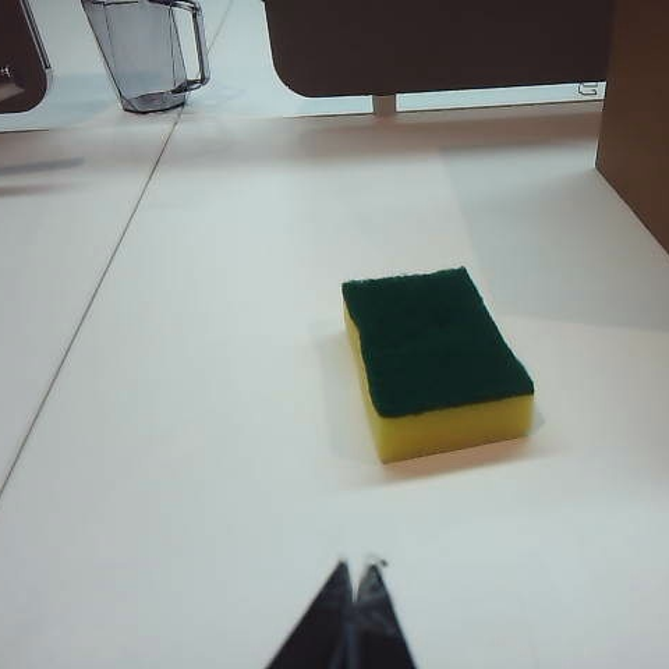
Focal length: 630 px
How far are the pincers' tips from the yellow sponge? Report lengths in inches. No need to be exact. 7
